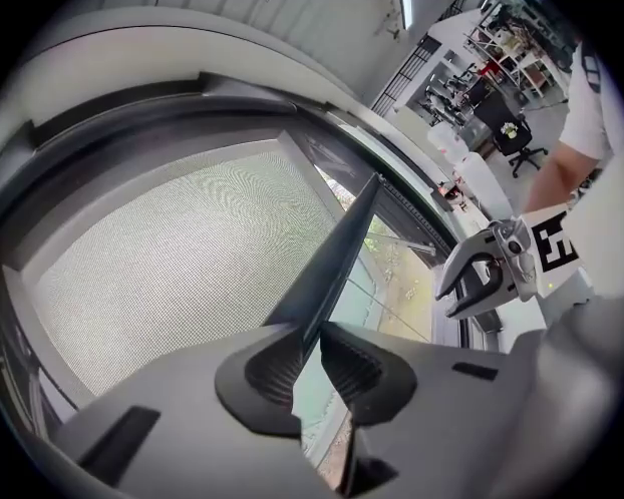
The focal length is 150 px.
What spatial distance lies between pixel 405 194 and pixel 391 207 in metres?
0.063

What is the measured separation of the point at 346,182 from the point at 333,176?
5.3 cm

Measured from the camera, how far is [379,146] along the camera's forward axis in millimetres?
1567

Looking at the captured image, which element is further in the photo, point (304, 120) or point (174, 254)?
point (304, 120)

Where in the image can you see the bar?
[343, 257]

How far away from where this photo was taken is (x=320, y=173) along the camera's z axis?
0.503 metres

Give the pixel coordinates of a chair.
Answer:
(513, 134)

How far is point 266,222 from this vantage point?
369mm

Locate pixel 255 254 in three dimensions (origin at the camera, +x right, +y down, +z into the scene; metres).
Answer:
(-0.127, 0.010, 0.328)

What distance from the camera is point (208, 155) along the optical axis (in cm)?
29.6

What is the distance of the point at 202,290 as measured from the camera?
23.4cm

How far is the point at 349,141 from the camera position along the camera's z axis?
0.415 m

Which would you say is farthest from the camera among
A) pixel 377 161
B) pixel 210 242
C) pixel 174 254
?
pixel 377 161

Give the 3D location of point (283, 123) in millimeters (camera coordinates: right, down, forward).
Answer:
(-94, -419, 412)

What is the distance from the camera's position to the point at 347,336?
7.8cm

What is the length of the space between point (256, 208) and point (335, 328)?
0.345m

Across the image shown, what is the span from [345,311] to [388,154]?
194.7 cm

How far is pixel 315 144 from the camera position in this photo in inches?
17.90
